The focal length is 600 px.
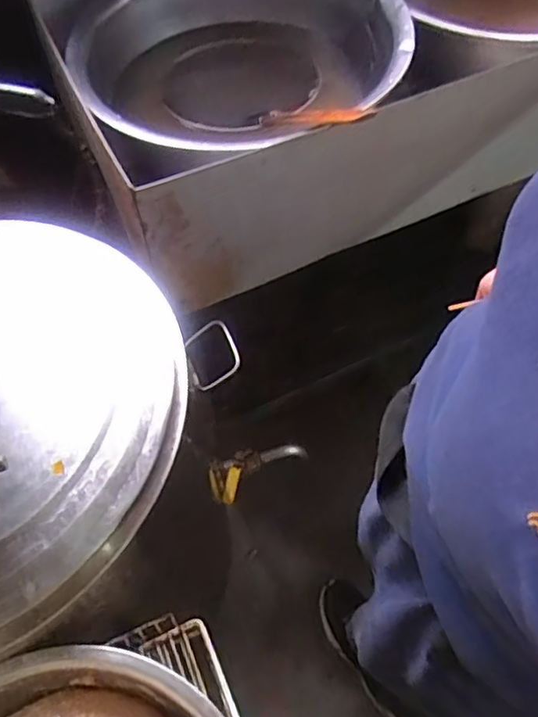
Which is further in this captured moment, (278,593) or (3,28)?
(278,593)

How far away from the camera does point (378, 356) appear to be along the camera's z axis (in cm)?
142.9

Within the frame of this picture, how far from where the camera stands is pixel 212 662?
0.678 meters

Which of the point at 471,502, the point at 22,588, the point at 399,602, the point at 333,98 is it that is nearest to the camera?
the point at 471,502

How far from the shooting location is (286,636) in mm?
1259

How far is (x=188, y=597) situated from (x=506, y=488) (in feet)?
3.644

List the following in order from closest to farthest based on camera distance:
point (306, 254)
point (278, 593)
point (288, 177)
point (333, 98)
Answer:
point (288, 177)
point (306, 254)
point (333, 98)
point (278, 593)

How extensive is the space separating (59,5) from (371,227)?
670mm

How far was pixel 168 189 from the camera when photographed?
71.3 cm

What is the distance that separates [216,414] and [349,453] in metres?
0.324

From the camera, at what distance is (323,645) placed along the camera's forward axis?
4.016ft

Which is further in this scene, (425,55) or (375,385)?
(375,385)

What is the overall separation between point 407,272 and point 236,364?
96.3 centimetres

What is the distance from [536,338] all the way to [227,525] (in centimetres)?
111.5

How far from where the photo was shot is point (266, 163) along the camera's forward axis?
29.38 inches

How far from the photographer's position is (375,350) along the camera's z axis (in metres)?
1.434

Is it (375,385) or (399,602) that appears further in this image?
(375,385)

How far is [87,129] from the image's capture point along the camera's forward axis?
0.952 metres

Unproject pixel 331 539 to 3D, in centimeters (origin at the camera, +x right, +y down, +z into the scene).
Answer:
(14.0, 40.3, 135.0)

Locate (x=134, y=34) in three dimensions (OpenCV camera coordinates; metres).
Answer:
(-0.246, -0.593, 1.066)

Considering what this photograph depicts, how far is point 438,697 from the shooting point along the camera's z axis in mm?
452

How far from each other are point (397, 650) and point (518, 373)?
279 mm

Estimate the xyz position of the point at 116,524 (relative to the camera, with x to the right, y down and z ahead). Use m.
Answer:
(-0.143, 0.155, 0.560)
